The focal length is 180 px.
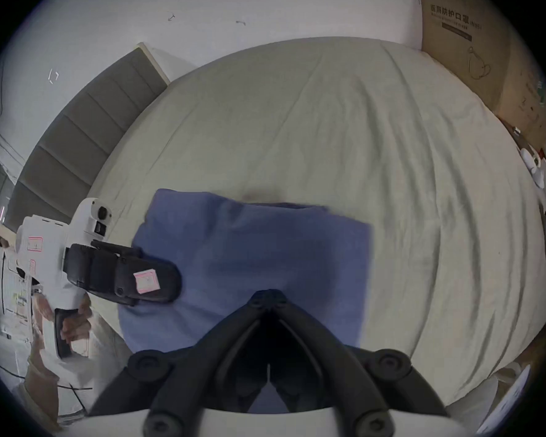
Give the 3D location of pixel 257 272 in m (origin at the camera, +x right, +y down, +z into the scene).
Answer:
(-0.013, 0.047, 0.146)

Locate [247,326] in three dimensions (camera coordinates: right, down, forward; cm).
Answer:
(-1.1, 4.7, 6.7)

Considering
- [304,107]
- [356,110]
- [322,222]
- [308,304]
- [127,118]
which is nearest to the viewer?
[308,304]

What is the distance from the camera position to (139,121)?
1.795 feet

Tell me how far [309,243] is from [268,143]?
15.7 cm

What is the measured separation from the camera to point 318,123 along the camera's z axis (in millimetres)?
227

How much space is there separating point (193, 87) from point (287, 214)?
647 millimetres

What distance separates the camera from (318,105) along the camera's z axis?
24.7 cm

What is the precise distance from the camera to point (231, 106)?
0.314m

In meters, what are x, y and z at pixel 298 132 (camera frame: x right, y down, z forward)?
(0.038, -0.123, 0.228)

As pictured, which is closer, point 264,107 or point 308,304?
point 308,304

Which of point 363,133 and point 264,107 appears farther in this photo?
point 264,107

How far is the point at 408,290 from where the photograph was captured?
12.0cm

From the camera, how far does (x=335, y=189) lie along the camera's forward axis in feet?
0.588

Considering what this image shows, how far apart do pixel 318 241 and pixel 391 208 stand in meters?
0.087

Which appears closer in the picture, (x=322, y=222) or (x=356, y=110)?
(x=322, y=222)

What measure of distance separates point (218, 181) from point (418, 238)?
0.247 meters

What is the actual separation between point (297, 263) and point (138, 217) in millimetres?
281

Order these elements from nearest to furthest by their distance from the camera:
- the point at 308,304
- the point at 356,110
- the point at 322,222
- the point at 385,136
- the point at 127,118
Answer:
the point at 308,304, the point at 322,222, the point at 385,136, the point at 356,110, the point at 127,118

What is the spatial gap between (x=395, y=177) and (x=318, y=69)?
34.7 centimetres

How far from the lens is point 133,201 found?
275 mm

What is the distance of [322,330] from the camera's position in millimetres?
62

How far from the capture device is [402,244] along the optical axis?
0.453ft
